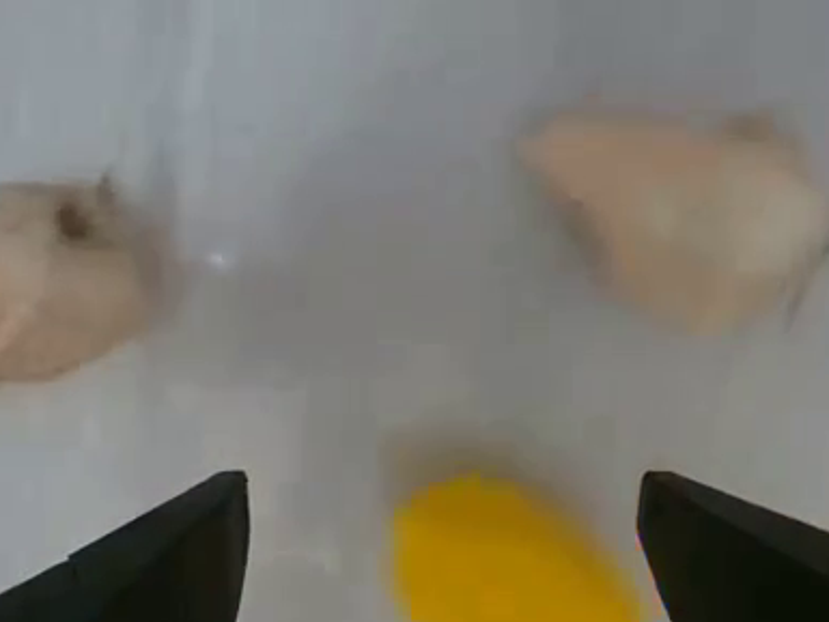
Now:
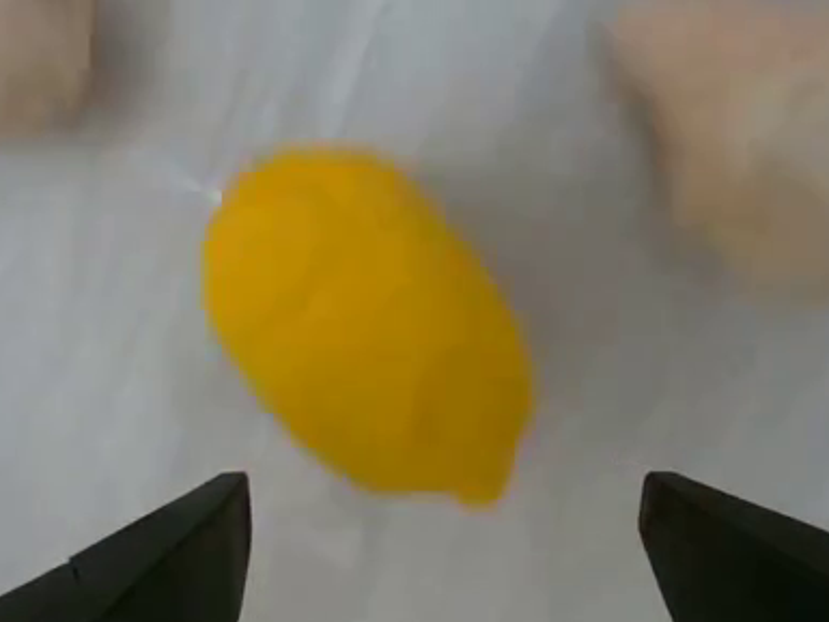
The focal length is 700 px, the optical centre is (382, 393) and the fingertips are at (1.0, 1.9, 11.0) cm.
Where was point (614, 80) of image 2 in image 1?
[540, 184]
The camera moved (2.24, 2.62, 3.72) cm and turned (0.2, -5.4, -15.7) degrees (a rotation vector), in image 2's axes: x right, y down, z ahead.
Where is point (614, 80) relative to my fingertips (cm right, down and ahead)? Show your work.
Match in image 1: (540, 184)
Lens distortion: small
Without the rotation = (540, 184) rotated by (-0.2, 5.4, 15.7) degrees = (663, 242)
Disparity in y = 242 - 80 = 162 px
Pixels from centre = 242 - 393 = -151 px
Depth = (focal length · move down - pixels from centre · move ahead) / disparity = (700 · 2.62 - (-151) · 3.72) / 162 = (1834 - (-561.72)) / 162 = 2395.72 / 162 = 14.8 cm
Right of the camera = (x - centre x) · depth / focal length = (614 - 382) · 14.8 / 700 = 4.9 cm
Down from the camera = (y - centre y) · depth / focal length = (80 - 393) · 14.8 / 700 = -6.6 cm
Offset = (right, down, depth) - fingertips = (4.9, -6.6, 14.8) - (1.0, 1.9, 11.0) = (3.9, -8.5, 3.8) cm
Would the fingertips close on that exact spot? no
